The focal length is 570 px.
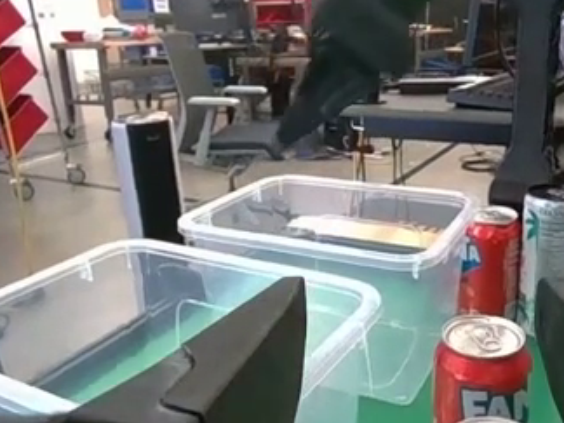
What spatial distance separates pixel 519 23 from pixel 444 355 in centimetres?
38.6

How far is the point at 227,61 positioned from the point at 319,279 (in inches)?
171.67

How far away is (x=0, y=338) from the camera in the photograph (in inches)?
18.72

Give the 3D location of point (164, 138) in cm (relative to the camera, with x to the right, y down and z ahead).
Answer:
(-33.0, -21.2, 169.9)

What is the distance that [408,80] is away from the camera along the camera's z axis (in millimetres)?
1322

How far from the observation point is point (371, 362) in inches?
19.47

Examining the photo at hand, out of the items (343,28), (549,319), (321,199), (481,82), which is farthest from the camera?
(481,82)

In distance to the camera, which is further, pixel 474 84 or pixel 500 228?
pixel 474 84

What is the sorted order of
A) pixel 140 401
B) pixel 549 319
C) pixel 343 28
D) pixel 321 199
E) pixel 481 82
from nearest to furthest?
pixel 140 401 < pixel 549 319 < pixel 343 28 < pixel 321 199 < pixel 481 82

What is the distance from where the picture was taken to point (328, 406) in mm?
386

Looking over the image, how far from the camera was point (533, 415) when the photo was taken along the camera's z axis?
18.16 inches

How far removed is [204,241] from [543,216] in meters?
0.340

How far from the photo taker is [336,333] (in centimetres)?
36.4

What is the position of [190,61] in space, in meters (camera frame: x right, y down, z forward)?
(-0.501, -0.848, 3.295)

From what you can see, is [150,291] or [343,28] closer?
[343,28]

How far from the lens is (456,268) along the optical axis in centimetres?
54.9

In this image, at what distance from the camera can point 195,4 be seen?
4455mm

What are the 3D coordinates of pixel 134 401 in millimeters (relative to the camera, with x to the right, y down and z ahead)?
(-15, 20, 64)

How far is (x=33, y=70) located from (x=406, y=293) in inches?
155.67

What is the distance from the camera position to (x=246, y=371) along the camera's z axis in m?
0.072

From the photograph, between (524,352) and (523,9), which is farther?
(523,9)

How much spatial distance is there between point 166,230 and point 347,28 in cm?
150.7

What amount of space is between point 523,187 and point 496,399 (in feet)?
1.059
